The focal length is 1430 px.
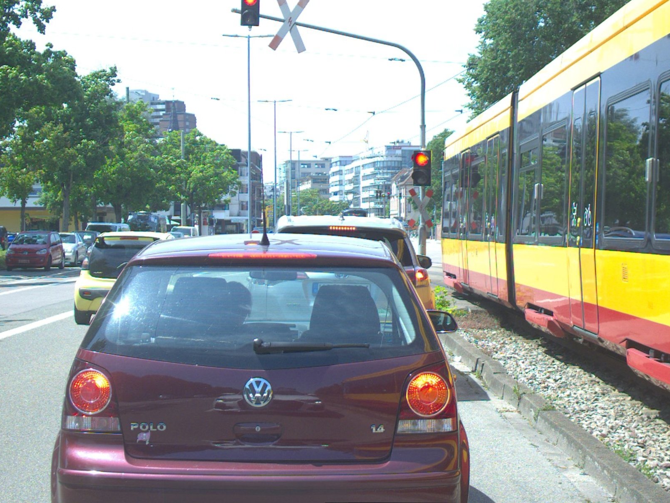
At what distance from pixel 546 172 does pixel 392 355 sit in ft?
36.3

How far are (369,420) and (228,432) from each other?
0.51 metres

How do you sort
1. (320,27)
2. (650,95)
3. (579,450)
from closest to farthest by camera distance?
(579,450)
(650,95)
(320,27)

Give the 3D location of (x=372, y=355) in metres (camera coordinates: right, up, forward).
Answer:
(0.17, -0.46, 6.44)

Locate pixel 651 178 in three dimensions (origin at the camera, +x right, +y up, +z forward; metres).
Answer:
(2.51, 0.58, 11.39)

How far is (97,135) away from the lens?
71.5 m

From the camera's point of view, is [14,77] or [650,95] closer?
[650,95]

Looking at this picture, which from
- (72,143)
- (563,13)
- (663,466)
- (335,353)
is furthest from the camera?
(563,13)

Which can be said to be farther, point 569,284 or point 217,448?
point 569,284

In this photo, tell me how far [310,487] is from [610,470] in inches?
163

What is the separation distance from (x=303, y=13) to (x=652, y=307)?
19.4 metres

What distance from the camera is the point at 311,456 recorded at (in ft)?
17.0

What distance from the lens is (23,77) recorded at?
48499mm

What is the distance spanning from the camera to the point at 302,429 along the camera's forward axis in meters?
5.18

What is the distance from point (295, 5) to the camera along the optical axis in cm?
2995

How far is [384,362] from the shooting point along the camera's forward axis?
5.28m

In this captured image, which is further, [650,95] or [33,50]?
[33,50]

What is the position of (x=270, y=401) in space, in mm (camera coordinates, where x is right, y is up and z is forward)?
(-233, -537, 5177)

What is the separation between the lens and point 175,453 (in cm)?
515

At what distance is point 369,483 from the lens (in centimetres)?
521

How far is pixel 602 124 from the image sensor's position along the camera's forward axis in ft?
44.7

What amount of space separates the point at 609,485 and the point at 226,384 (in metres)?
4.20

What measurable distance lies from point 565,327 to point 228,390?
11702 mm
